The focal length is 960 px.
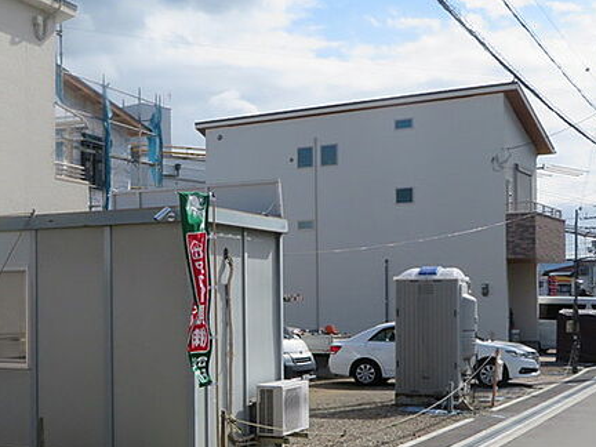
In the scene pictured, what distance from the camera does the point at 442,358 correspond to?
18.4 metres

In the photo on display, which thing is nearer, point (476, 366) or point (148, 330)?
point (148, 330)

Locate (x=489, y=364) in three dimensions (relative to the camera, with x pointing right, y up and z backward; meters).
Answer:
(4.17, -3.16, -22.15)

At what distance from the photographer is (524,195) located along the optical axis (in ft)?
125

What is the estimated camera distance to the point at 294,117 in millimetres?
38179

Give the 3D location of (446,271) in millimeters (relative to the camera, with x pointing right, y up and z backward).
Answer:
(2751, -918, -18851)

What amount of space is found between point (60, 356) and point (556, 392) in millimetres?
15067

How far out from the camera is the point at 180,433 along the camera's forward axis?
9.54 metres

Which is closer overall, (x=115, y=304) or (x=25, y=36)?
(x=115, y=304)

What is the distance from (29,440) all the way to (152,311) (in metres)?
2.05

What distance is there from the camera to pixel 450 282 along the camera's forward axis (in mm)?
18351

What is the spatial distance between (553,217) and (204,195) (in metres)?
30.0

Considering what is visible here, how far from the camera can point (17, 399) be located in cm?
1020

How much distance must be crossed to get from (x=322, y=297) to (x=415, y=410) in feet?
64.1

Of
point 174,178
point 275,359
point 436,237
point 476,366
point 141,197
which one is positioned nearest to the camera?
point 275,359

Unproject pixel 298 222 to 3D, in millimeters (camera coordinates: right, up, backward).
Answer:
(-20, 10, -38087)

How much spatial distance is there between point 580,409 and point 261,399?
31.7ft

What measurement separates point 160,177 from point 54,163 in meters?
18.7

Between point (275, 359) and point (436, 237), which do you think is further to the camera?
point (436, 237)

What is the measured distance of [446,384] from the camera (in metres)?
18.3

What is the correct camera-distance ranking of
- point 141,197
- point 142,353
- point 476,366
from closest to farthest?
point 142,353 < point 141,197 < point 476,366

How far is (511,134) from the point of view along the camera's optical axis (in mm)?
36438

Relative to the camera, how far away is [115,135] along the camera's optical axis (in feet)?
121
